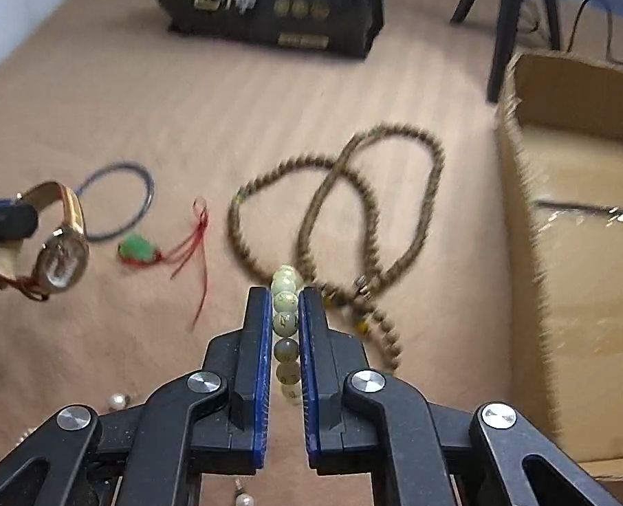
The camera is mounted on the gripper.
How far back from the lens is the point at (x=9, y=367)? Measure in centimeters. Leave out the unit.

21.6

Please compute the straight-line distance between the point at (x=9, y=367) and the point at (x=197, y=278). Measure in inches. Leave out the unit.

5.6

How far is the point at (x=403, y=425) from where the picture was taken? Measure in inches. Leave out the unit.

2.7

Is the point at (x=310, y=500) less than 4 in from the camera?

no

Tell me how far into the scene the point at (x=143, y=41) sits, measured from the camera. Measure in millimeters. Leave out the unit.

393

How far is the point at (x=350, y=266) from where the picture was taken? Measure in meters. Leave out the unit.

0.241

